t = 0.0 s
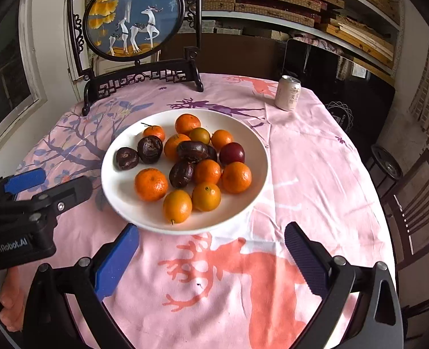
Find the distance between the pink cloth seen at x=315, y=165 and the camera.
around 29.2 cm

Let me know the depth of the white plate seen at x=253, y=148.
around 28.4 cm

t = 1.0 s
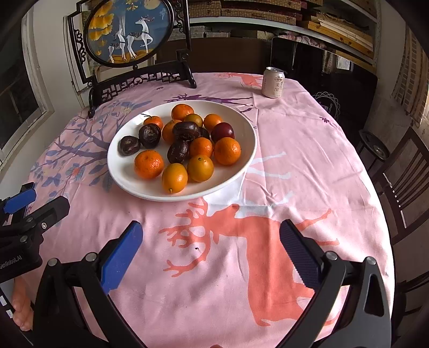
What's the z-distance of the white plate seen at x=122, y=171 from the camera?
around 23.5 cm

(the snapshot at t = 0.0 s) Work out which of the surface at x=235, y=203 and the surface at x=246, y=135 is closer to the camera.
the surface at x=235, y=203

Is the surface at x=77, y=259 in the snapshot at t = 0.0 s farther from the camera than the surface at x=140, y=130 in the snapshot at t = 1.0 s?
no

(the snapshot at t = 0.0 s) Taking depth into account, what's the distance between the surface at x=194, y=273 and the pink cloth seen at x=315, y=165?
around 27.6 cm

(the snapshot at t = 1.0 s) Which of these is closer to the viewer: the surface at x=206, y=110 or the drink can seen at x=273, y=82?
the surface at x=206, y=110

